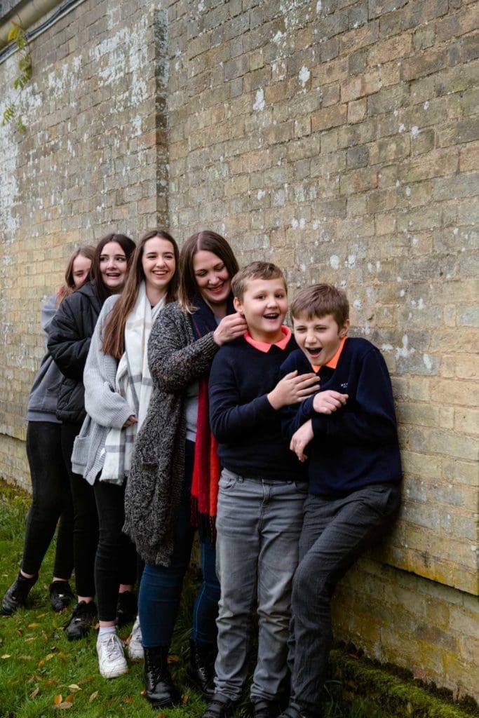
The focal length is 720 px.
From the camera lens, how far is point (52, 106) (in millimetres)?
6512

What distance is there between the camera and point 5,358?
7.67 m

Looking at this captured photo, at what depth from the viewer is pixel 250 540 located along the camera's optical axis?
10.7 feet

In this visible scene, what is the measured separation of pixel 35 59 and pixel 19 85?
0.35m

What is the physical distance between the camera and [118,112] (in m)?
5.61

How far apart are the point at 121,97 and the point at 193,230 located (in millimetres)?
1456

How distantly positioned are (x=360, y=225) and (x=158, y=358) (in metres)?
1.21

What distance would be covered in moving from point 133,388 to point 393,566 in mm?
1627

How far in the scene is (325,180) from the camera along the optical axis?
3.81 meters

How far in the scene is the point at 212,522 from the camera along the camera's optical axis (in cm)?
350

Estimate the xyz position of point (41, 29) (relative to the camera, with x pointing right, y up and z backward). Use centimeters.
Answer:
(-183, 304, -662)

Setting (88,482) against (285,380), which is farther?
(88,482)

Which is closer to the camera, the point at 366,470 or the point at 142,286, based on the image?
the point at 366,470

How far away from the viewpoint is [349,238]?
3680 mm

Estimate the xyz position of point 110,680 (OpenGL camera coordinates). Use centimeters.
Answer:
(-70, -174, -389)

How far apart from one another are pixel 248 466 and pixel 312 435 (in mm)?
355

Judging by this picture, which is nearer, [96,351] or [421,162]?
[421,162]

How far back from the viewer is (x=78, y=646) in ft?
14.2

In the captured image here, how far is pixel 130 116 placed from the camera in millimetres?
5449

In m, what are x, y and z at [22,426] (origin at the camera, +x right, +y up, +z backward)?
(-2.19, -0.68, -7.27)

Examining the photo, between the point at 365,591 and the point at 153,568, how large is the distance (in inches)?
43.4
